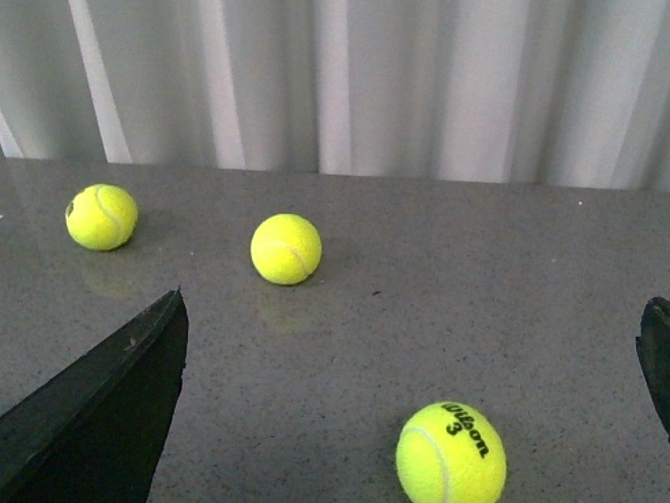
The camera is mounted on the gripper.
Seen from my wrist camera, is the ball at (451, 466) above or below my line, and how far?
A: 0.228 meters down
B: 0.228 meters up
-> A
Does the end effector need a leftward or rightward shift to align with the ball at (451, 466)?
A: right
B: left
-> A
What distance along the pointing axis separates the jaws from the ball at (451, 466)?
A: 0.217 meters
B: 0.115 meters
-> B
